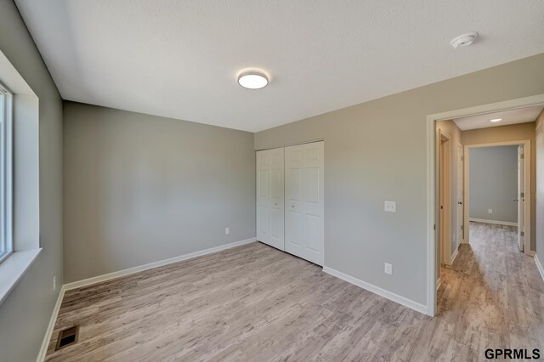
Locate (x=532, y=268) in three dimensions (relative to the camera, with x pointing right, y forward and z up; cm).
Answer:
(396, 319, -132)

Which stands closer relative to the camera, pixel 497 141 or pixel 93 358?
pixel 93 358

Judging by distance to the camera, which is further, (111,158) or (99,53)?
(111,158)

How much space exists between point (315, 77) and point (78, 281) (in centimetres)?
378

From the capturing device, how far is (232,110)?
3.03 m

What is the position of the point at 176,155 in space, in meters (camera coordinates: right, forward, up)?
(-1.59, 3.50, 0.43)

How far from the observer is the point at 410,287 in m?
2.31

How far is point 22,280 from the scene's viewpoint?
1332 mm

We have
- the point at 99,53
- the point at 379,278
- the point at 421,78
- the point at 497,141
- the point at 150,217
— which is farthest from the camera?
the point at 497,141

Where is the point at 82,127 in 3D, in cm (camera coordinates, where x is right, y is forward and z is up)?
(-247, 274, 69)

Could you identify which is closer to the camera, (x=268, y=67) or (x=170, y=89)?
(x=268, y=67)

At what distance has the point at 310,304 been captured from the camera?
7.80ft

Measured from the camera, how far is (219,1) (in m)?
1.16

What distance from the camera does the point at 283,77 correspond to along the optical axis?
204 centimetres

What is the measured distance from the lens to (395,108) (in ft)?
7.93

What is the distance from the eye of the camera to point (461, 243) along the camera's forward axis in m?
4.39

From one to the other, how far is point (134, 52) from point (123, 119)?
5.80 ft

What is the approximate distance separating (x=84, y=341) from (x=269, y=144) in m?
3.54

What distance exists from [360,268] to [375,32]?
8.43 ft

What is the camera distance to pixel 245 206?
4.44 metres

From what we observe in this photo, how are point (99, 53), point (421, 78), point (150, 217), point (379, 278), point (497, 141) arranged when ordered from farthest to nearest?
point (497, 141)
point (150, 217)
point (379, 278)
point (421, 78)
point (99, 53)

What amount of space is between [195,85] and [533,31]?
2.66m

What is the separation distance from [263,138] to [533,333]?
4.15 m
